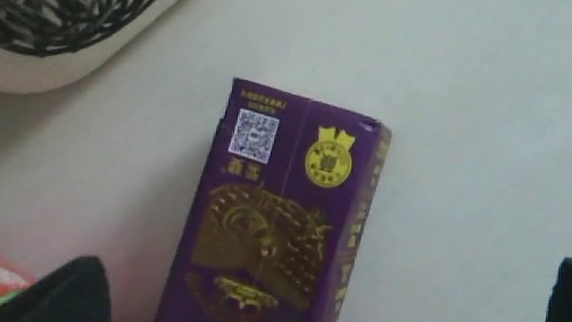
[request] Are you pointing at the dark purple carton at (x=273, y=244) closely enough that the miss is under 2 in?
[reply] yes
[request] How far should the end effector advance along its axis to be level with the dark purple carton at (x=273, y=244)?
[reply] Roughly 38 mm ahead of the tips.
